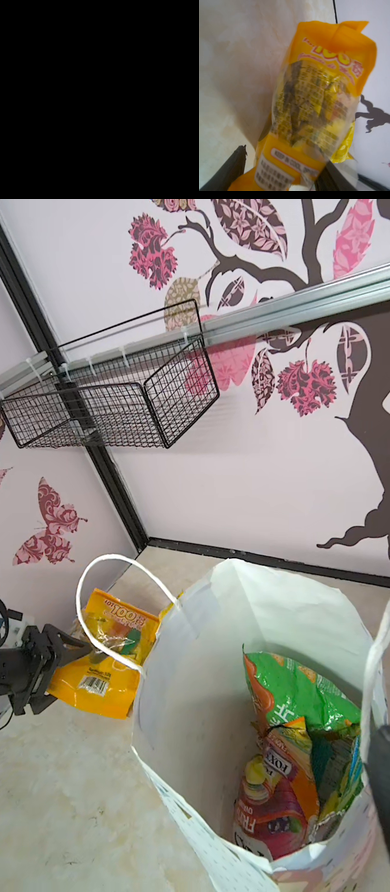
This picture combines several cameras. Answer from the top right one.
Input: So how far away from us is the orange packet at (320, 83) in this picture, in centimetres? Answer in JSON.
Output: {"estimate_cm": 7.2}
Input: Tell me the distance from the viewpoint to the point at (328, 69). (in centimetres) Answer in JSON.
Output: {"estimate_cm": 7.7}
Input: Looking at this photo, what's the depth of the point at (297, 35), in centimetres? Answer in JSON.
Output: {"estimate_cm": 8.5}
Input: Please compare the point at (253, 122) and the point at (381, 23) and say which is nearer to the camera. Answer in JSON.
Output: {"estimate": "point at (253, 122)"}
Input: closest to cam between the point at (344, 17) and the point at (199, 161)? Answer in JSON.
Output: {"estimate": "point at (199, 161)"}
Input: Find the real distance, not the image one, between the orange packet at (320, 83) and the point at (253, 122). (in centimetres) Answer in JSON.
Output: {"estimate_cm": 12.7}
Input: In this picture, how far from the camera is the point at (258, 7), in centimetres? Answer in JSON.
Output: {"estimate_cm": 13.9}
